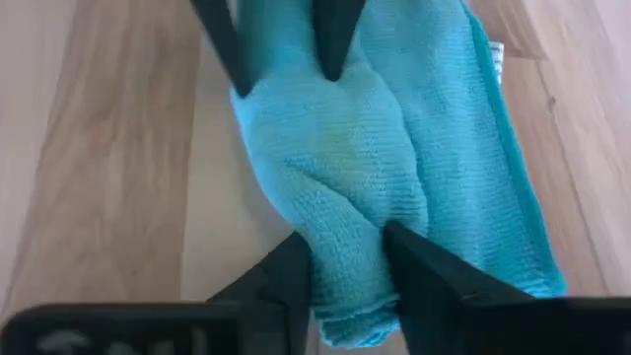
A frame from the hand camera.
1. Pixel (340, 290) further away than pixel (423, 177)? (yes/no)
No.
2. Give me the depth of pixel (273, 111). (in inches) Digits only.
4.1
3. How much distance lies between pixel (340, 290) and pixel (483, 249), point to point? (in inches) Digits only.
2.2
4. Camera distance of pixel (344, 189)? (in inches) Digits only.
3.9
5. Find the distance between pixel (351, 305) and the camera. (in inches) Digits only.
3.4
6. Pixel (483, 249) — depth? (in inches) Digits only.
4.3
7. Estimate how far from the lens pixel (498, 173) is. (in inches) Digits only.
4.9
